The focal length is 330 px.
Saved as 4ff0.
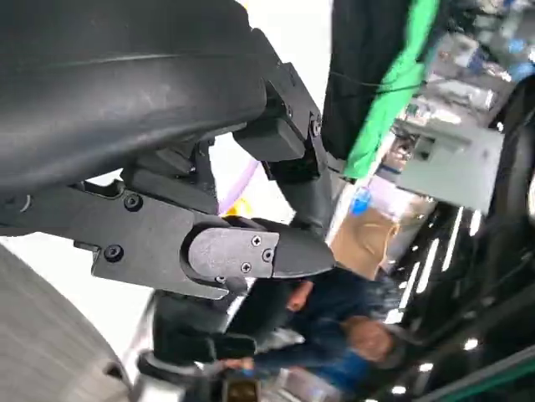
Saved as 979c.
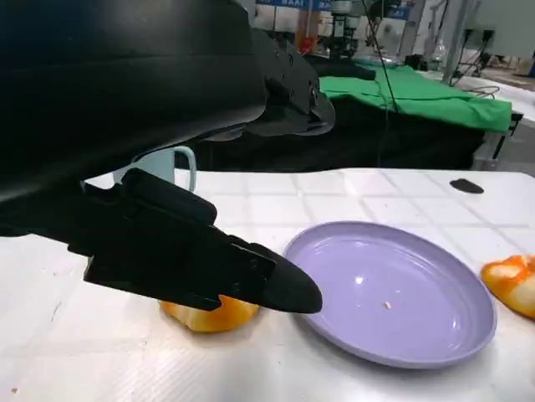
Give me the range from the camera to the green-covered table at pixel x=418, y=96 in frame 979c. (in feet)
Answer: 2.8 ft, roughly.
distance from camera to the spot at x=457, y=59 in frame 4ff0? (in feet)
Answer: About 17.1 ft from the camera.
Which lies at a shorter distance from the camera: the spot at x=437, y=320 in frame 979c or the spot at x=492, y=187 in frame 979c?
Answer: Should be the spot at x=437, y=320 in frame 979c.
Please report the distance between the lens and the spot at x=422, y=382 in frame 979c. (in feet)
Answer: 0.8 ft or so.
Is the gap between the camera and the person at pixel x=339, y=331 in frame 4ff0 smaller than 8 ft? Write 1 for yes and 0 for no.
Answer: 1
